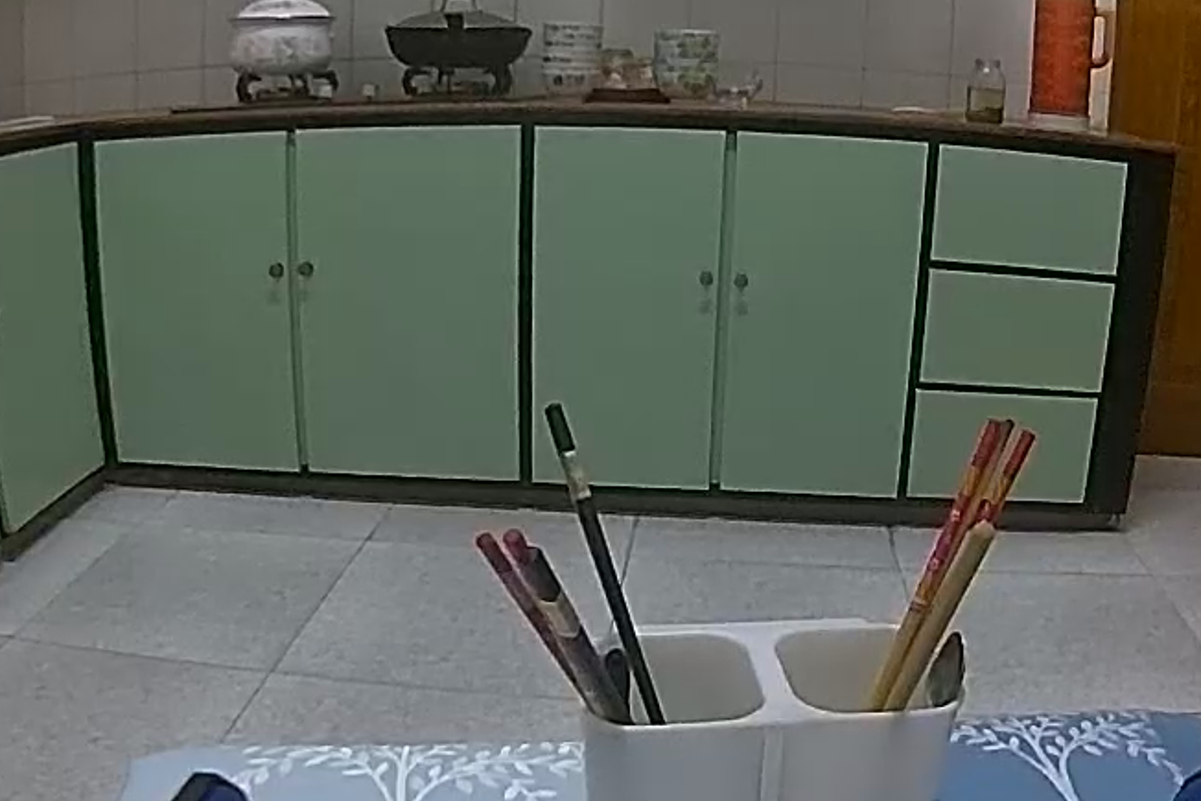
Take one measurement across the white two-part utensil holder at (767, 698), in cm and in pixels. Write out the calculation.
Real span ≈ 14.1 cm
Edge pixels: (588, 789), (940, 775)
Span in pixels = sqrt((940 - 588)^2 + (789 - 775)^2) = 352 px
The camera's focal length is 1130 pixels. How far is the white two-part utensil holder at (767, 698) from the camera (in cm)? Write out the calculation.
Distance = focal length * real span / span in pixels = 1130 * 14.1 / 352 = 45.3 cm
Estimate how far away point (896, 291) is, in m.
2.04
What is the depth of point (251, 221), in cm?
201.7
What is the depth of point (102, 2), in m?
2.35
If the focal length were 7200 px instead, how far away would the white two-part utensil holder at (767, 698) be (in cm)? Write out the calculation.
Distance = focal length * real span / span in pixels = 7200 * 14.1 / 352 = 288.4 cm
